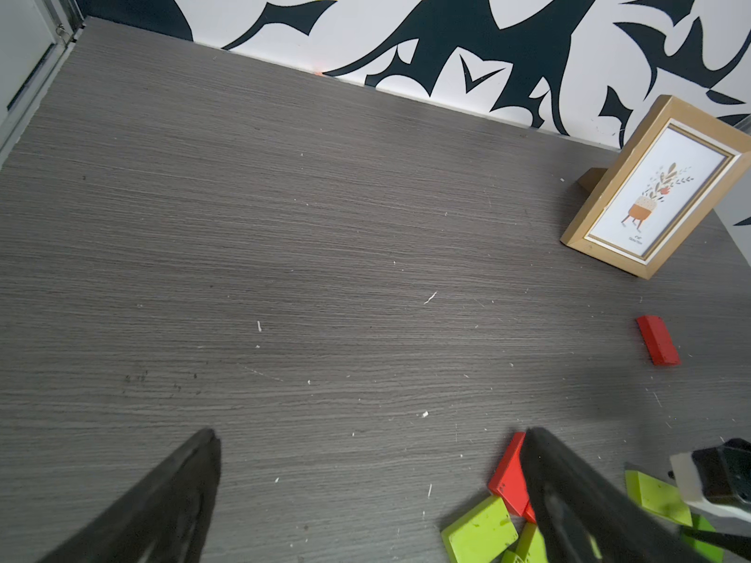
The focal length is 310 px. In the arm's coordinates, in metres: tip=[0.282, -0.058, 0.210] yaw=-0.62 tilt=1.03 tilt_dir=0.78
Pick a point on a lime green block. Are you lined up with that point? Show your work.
Lime green block: at (655, 495)
Where the gripper would land, going straight down: (301, 462)
Error right in the picture ≈ 0.350 m
Error up in the picture ≈ -0.027 m
Picture right, in the arm's axes = (cos(yaw), sin(yaw)) = (cos(-0.62), sin(-0.62)) = (0.814, -0.581)
Picture up, in the arm's axes = (-sin(yaw), cos(yaw)) = (0.581, 0.814)
Move = error right · picture right + error up · picture up = 0.350 · (0.814, -0.581) + (-0.027) · (0.581, 0.814) = (0.269, -0.225) m
New position = tip + move = (0.282, -0.058) + (0.269, -0.225) = (0.551, -0.283) m
Length of the move = √(0.269² + (-0.225)²) = 0.351 m
Lined up (within 0.02 m)? 0.351 ≥ 0.02, so no
